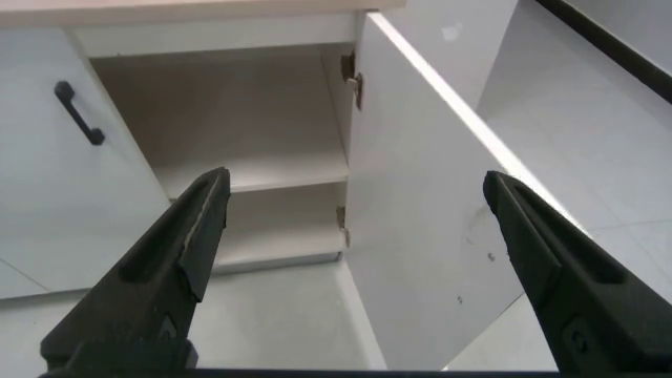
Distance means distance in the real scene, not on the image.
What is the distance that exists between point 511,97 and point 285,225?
1.29 meters

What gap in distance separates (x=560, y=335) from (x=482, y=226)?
0.806ft

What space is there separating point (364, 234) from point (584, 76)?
170.4 cm

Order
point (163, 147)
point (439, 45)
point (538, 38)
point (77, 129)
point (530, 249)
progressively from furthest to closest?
point (538, 38), point (439, 45), point (163, 147), point (77, 129), point (530, 249)

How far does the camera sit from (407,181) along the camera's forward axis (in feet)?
1.49

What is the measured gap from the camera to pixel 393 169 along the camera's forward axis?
0.49m

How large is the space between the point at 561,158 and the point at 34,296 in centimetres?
188.6

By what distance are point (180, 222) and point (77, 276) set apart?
106.3cm

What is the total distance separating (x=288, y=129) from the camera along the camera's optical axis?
81.8 cm

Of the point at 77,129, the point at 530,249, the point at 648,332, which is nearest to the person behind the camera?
the point at 648,332

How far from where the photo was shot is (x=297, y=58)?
0.99 m

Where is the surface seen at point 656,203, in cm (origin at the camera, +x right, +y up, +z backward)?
(119.3, -6.4, -125.1)

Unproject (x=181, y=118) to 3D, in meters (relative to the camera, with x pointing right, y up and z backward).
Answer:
(-0.367, 0.165, -0.838)

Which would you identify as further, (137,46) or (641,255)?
(641,255)

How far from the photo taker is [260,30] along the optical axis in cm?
47.4

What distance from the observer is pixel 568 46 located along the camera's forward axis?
188.1 cm

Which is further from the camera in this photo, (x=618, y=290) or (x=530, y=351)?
(x=530, y=351)

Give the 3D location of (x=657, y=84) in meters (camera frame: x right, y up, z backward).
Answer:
(1.547, 0.481, -1.622)

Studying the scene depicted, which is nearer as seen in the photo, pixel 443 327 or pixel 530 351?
pixel 443 327

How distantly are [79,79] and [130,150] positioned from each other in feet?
0.47

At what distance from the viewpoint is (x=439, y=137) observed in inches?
13.97

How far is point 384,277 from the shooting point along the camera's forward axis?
634mm

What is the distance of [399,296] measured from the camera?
575 millimetres
